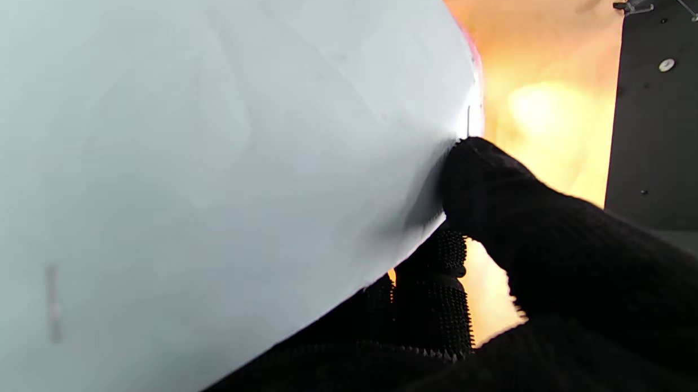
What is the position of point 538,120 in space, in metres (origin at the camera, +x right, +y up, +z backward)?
(0.416, 0.166, -0.671)

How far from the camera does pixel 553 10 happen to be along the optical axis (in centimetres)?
75.1

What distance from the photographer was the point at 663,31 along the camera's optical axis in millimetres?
2543

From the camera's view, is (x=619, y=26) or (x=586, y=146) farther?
(x=619, y=26)

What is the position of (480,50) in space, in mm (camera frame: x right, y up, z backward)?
(283, 313, -661)

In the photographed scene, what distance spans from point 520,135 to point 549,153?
0.086 m

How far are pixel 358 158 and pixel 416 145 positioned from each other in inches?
0.76

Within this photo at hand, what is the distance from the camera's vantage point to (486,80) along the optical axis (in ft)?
2.122

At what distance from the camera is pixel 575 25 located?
76.5cm

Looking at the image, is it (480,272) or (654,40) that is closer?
(480,272)

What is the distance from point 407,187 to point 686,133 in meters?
3.255

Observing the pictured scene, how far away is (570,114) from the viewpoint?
710 mm

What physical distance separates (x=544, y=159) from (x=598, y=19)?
468 millimetres

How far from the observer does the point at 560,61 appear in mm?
724

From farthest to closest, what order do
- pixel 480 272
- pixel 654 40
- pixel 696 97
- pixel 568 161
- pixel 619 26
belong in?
1. pixel 654 40
2. pixel 696 97
3. pixel 619 26
4. pixel 568 161
5. pixel 480 272

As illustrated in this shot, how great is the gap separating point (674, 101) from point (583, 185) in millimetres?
2679

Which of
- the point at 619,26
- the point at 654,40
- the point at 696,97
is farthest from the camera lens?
the point at 654,40

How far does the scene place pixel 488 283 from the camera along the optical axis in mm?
600

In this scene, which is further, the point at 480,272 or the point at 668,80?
the point at 668,80

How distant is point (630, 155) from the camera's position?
2478 mm

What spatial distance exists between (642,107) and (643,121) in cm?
14.4

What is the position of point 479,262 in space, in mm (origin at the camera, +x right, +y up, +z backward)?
(255, -131, -601)

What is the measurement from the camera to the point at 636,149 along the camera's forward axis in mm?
2458
